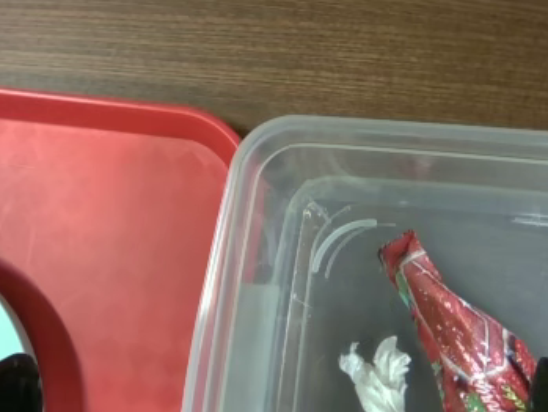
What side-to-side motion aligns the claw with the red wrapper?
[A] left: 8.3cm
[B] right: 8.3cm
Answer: B
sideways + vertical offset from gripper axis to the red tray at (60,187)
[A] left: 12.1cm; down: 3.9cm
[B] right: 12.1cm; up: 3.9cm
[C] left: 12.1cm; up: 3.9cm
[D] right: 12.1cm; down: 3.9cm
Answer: A
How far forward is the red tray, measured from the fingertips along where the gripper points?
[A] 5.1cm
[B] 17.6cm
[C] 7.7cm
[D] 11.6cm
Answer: B
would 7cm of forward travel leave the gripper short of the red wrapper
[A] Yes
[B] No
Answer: A
